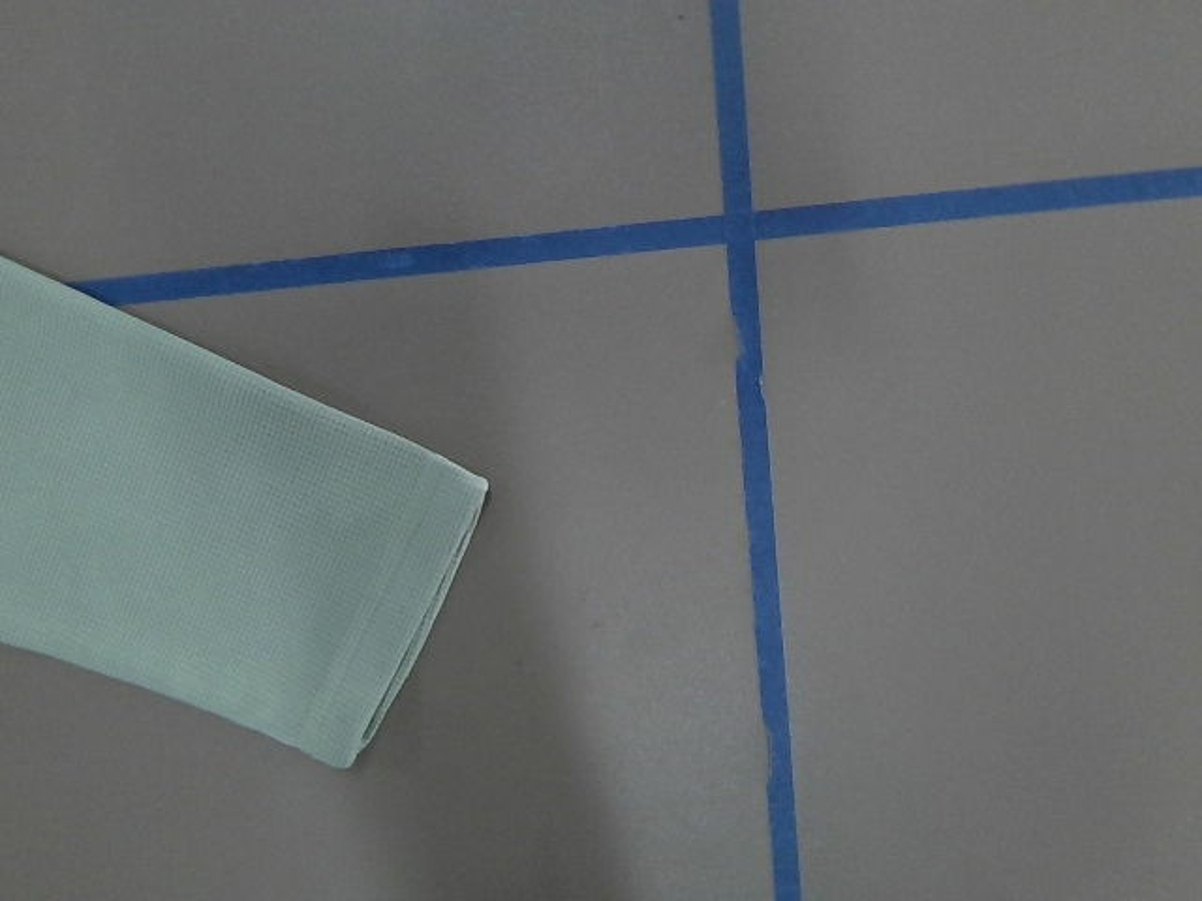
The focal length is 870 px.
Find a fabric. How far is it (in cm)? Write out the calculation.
Position in the image: (228, 545)
Edges: (110, 675), (247, 372)
Apparent size = √((247 - 110)² + (675 - 372)²) = 333 px
Physical size ≈ 12.8 cm
Distance = focal length × physical size / apparent size = 870 × 12.8 / 333 = 33.4 cm
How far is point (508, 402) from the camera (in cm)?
31.4
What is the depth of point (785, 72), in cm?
29.7
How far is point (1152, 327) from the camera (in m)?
0.30
